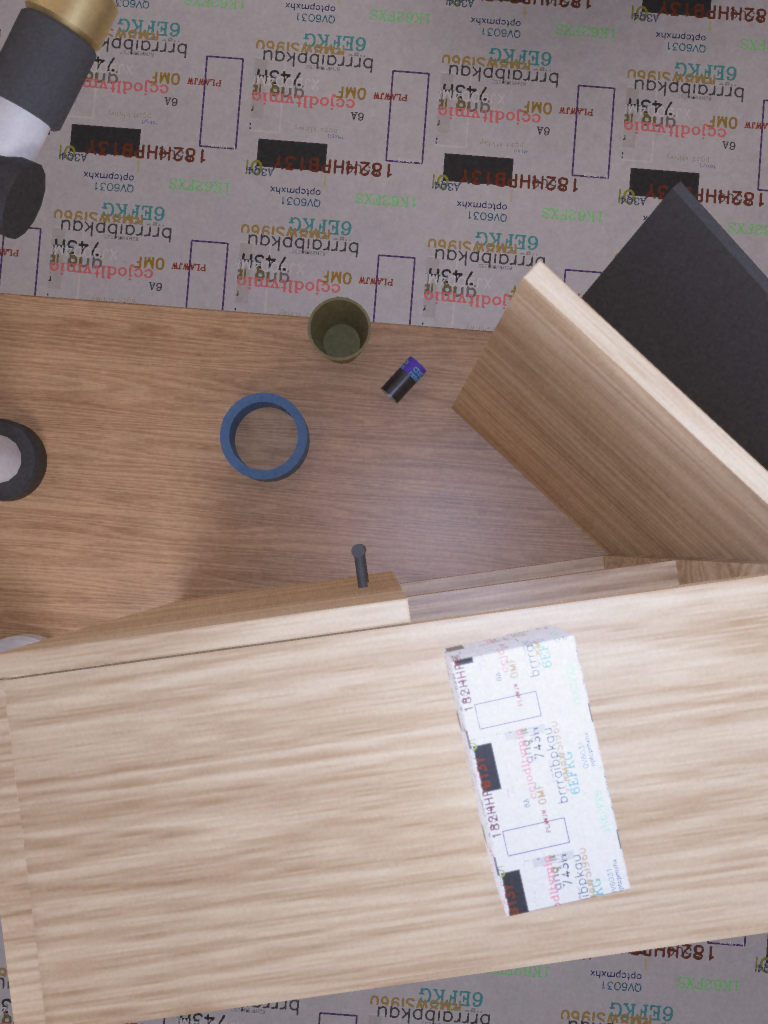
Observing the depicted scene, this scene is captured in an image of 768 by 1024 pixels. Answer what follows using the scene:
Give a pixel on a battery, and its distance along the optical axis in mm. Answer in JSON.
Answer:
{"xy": [403, 379], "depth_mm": 1178}

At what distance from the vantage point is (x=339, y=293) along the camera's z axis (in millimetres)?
2052

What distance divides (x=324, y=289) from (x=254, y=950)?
1612mm

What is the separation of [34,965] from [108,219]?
1717mm

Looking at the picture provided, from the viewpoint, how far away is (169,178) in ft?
6.749

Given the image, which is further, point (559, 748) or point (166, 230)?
point (166, 230)

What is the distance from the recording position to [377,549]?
47.18 inches

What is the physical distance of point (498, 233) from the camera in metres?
2.058

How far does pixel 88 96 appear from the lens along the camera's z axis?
2.061 metres

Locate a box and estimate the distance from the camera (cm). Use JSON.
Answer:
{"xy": [536, 769], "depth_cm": 53.0}

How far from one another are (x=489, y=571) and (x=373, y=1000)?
1213 mm

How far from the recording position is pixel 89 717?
23.56 inches

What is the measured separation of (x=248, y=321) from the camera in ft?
3.954

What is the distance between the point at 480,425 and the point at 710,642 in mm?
574

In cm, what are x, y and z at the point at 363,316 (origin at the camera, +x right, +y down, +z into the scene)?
(-2.2, -21.3, 113.5)

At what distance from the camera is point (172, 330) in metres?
1.204

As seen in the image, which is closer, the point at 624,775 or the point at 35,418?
the point at 624,775

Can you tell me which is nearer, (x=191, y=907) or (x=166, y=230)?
(x=191, y=907)

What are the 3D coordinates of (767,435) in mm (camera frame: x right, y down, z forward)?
(352, -70, 957)
